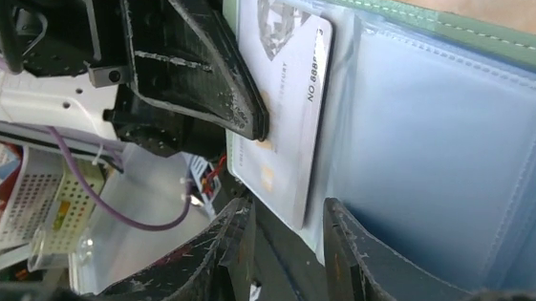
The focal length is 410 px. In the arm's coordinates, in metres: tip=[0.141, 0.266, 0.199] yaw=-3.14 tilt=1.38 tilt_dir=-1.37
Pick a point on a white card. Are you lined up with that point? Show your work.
White card: pixel (284, 33)
Where the gripper would land if lowered vertically: (309, 212)
Offset right in the picture ~ 0.020 m, after correcting for the viewing angle (in raw pixels, the point is left of the landing spot)
Offset up in the picture ~ 0.054 m
Picture right, in the arm's axes = (cos(yaw), sin(yaw)) = (cos(-3.14), sin(-3.14)) = (-1.000, -0.002)
Picture up, in the arm's axes = (-sin(yaw), cos(yaw)) = (0.002, -1.000)
Move = offset right * picture right + offset up * picture up = 0.020 * (-1.000, -0.002) + 0.054 * (0.002, -1.000) = (-0.020, -0.054) m
New position = tip + move = (0.141, 0.266) + (-0.020, -0.054) = (0.121, 0.212) m
Distance to move = sqrt((-0.020)**2 + (-0.054)**2) = 0.058 m
Lined up (within 0.02 m)? 0.058 >= 0.02, so no
